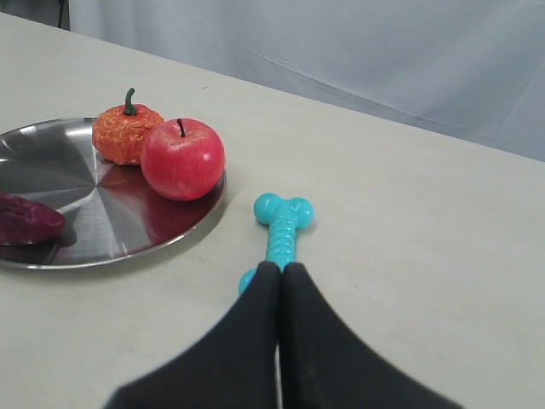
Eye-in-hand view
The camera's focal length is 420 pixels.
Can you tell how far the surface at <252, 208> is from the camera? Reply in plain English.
The estimated depth of the surface at <252, 208> from the camera is 44 centimetres.
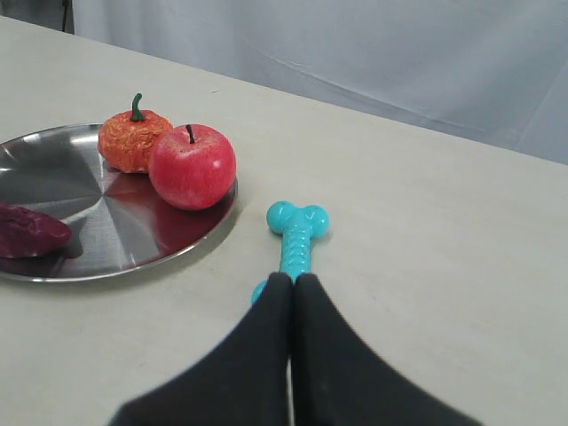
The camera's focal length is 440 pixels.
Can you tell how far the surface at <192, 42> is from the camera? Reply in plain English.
The estimated depth of the surface at <192, 42> from the camera is 112 centimetres.
